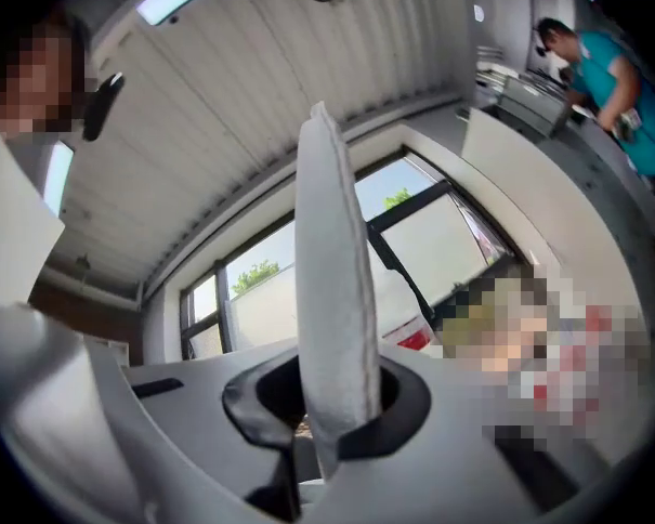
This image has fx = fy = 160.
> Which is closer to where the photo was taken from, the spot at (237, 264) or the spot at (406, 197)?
The spot at (406, 197).
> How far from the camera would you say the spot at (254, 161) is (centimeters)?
135 cm.
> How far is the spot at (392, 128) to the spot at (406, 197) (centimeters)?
71 cm.
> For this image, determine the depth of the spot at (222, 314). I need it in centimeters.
147 cm.
